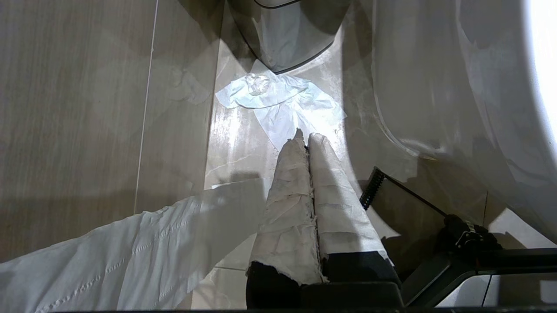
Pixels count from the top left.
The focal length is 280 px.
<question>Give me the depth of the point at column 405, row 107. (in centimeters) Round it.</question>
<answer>~51 centimeters</answer>
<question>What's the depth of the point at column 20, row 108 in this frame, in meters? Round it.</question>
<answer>~0.19 meters</answer>
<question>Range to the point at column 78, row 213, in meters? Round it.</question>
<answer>~0.26 meters</answer>
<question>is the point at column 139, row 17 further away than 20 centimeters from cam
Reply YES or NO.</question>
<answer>YES</answer>
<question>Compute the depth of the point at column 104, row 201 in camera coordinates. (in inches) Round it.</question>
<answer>~12 inches</answer>
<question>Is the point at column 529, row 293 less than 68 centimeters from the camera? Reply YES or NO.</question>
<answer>YES</answer>
